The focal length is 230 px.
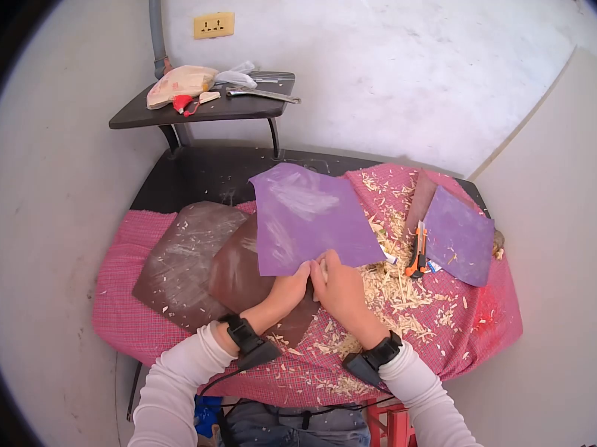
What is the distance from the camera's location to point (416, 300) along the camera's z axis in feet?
1.324

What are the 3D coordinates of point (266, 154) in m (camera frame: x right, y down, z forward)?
(-0.091, -0.194, 0.624)

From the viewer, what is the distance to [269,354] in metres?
0.314

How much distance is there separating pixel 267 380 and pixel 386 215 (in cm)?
44.2

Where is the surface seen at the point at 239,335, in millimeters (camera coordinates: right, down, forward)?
(-89, 161, 299)

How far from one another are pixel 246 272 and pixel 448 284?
437 millimetres

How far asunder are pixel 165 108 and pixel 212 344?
1.353ft

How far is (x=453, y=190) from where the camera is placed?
1.973 ft

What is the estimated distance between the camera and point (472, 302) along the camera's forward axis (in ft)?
1.250

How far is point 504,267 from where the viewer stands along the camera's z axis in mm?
451

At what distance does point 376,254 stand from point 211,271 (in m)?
0.324

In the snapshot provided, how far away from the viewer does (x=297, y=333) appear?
35.9cm

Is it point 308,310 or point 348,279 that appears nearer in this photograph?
point 348,279

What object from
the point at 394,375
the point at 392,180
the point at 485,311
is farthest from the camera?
the point at 392,180

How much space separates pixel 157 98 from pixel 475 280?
0.780 meters

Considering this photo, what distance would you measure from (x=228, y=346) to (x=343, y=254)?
0.851 ft

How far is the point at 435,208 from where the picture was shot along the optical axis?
546mm

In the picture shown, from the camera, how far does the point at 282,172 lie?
1.372ft

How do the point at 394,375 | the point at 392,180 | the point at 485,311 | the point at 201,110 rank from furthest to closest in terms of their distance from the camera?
the point at 392,180
the point at 485,311
the point at 201,110
the point at 394,375

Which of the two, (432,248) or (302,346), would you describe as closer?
(302,346)

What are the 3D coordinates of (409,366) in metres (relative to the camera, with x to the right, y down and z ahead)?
(0.167, 0.223, 0.275)

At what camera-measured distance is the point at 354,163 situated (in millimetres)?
639

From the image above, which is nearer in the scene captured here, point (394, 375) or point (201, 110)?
point (394, 375)
